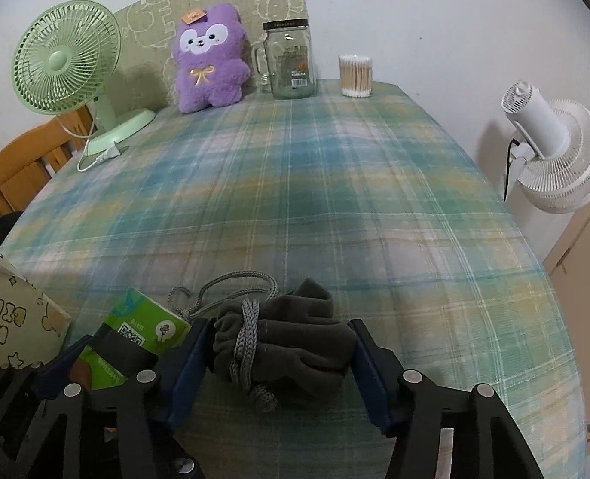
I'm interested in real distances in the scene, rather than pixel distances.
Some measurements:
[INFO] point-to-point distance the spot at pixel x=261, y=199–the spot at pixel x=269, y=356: 14.5 cm.
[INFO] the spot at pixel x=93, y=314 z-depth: 14.6 cm.
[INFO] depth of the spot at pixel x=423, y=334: 12.3 cm.
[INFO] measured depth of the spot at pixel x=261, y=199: 21.3 cm.
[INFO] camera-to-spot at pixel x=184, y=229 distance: 19.7 cm.
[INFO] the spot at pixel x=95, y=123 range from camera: 50.0 cm.
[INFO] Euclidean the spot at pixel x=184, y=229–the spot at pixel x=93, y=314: 10.0 cm.
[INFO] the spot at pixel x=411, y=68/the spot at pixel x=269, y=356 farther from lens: The spot at pixel x=411, y=68.
